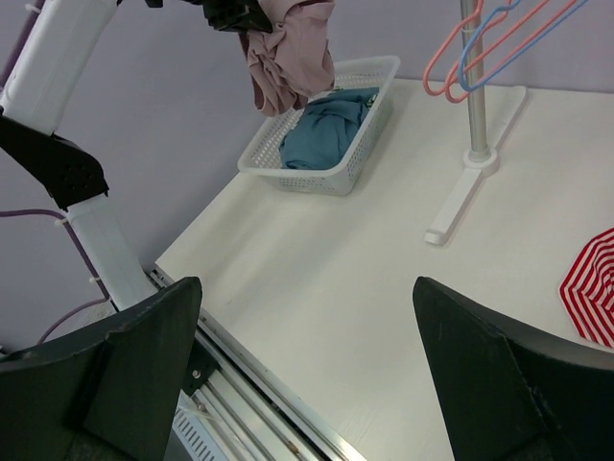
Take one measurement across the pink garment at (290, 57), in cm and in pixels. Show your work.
Physical size: about 14.1 cm
Endpoints: (247, 58), (330, 57)
Apparent size = sqrt((330 - 247)^2 + (58 - 57)^2) = 83 px
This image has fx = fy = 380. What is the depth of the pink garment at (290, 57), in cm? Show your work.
Distance = focal length * physical size / apparent size = 380 * 14.1 / 83 = 64.6 cm
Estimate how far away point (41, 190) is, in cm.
71.2
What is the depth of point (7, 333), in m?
0.757
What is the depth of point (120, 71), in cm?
73.7
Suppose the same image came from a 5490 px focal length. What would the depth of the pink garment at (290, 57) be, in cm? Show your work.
Distance = focal length * physical size / apparent size = 5490 * 14.1 / 83 = 932.6 cm
